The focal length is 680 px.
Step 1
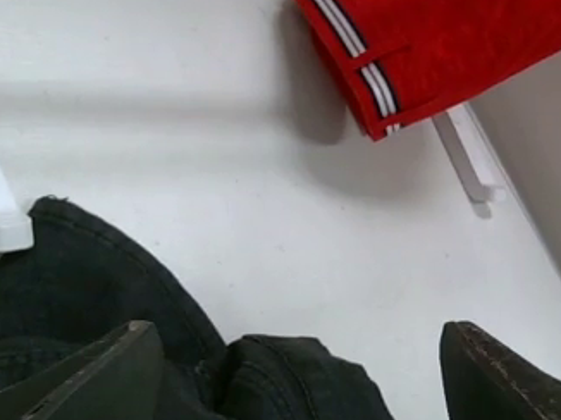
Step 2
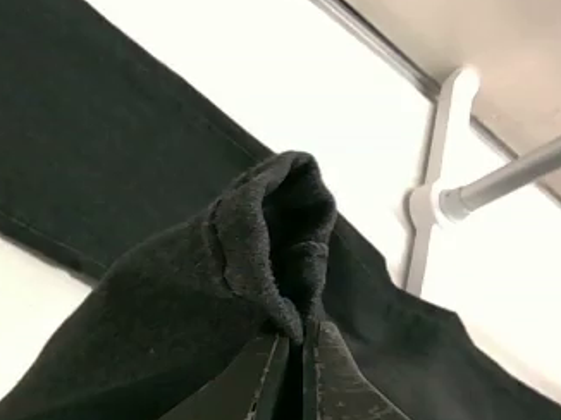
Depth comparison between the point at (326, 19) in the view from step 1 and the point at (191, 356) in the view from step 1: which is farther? the point at (326, 19) in the view from step 1
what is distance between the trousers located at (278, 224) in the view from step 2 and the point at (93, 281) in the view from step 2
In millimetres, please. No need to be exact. roughly 280 millimeters
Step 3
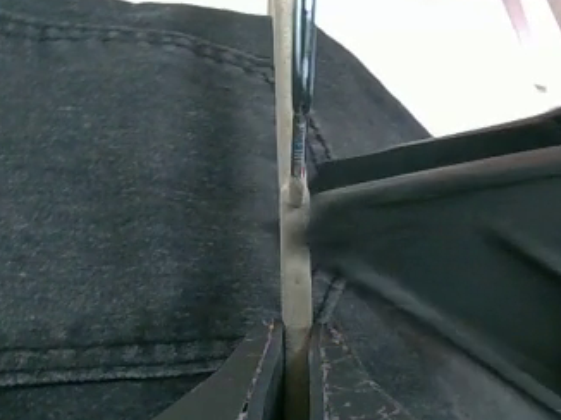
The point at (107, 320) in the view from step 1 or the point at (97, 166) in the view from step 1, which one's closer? the point at (107, 320) in the view from step 1
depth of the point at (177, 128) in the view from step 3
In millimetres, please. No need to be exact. roughly 275 millimeters
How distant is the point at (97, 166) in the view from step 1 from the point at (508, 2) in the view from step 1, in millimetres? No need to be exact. roughly 317 millimeters
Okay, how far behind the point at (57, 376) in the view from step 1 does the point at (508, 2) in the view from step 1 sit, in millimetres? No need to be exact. roughly 389 millimeters
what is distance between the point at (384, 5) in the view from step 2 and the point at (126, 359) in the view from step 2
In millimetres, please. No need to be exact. roughly 588 millimeters
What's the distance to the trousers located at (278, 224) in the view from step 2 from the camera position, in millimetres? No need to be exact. roughly 167 millimeters
